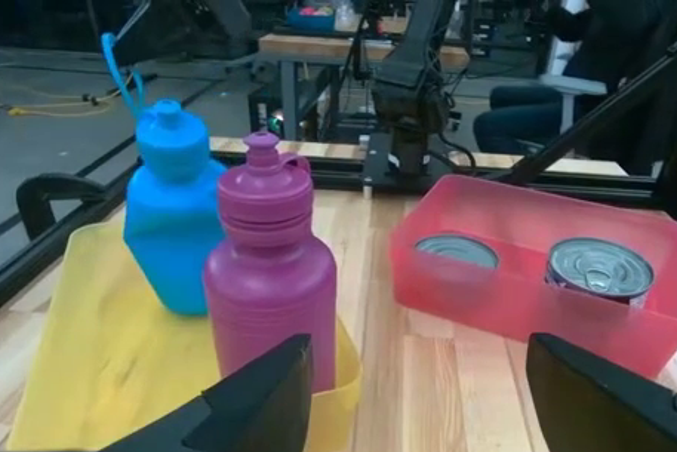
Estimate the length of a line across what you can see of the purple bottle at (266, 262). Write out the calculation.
Physical span ≈ 6.7 cm
Opposite edges: (206, 262), (334, 262)
Span in the image = 334 - 206 = 128 px
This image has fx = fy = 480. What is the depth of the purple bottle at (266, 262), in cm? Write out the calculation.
Distance = focal length · physical span / span in the image = 480 · 6.7 / 128 = 25.1 cm
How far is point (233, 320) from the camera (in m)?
0.248
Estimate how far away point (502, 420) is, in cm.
34.9
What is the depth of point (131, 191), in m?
0.355
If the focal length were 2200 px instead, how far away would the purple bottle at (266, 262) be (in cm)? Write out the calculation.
Distance = focal length · physical span / span in the image = 2200 · 6.7 / 128 = 115.2 cm
